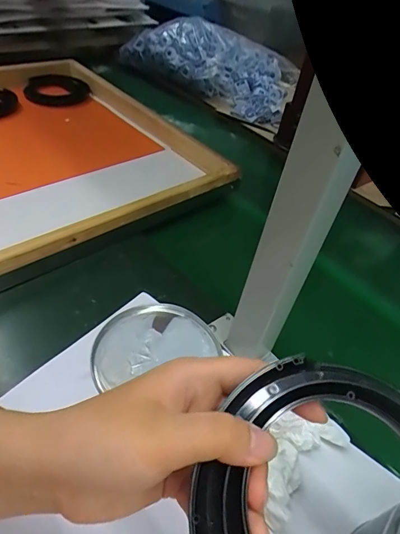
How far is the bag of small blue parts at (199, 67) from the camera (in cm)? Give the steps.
Edge pixels: (122, 46), (280, 122)
Actual size ≈ 40.6 cm
Apparent size = sqrt((280 - 122)^2 + (122 - 46)^2) = 175 px
Focal length ≈ 390 px
Depth = focal length * actual size / apparent size = 390 * 40.6 / 175 = 90.5 cm
